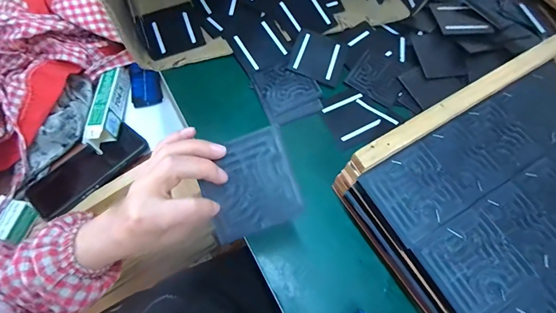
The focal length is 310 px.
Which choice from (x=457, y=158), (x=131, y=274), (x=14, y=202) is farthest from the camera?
(x=131, y=274)

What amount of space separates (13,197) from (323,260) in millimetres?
427

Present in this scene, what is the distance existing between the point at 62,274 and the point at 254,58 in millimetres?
346

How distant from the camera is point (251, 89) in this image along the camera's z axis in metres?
0.438

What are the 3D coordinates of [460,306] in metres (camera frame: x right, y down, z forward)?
(0.158, 0.129, 0.264)

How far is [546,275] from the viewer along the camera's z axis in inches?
10.54

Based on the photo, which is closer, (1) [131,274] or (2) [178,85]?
(2) [178,85]

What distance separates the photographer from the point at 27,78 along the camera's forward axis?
459mm

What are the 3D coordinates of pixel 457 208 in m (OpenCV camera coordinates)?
(0.170, 0.049, 0.289)

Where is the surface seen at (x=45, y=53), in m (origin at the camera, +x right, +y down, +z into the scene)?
(-0.375, -0.166, 0.492)

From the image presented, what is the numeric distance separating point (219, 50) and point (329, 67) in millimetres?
167

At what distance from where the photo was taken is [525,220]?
0.944 ft

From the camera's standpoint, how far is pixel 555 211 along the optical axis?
0.292m

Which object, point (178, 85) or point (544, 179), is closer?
point (544, 179)

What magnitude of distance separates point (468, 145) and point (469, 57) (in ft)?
0.709

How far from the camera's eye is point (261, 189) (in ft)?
0.850

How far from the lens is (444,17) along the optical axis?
492 mm

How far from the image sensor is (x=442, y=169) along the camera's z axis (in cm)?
30.5

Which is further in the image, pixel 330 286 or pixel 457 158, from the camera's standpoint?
pixel 330 286

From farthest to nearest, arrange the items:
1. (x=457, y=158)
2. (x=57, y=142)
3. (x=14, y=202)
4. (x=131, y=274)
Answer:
(x=131, y=274), (x=57, y=142), (x=14, y=202), (x=457, y=158)

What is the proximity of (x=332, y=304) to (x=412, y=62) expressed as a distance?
1.186ft

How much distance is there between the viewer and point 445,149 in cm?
31.5

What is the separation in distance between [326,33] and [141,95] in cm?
32.0
